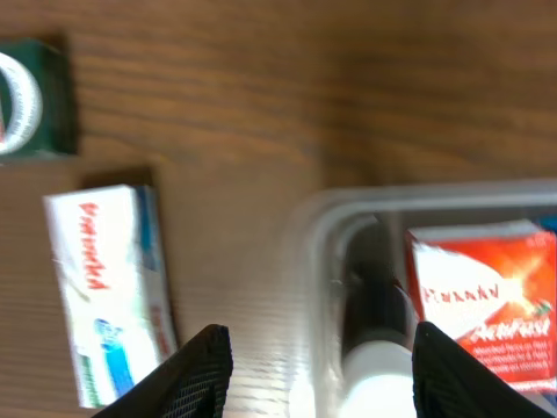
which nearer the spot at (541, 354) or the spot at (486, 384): the spot at (486, 384)
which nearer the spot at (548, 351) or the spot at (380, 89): the spot at (548, 351)
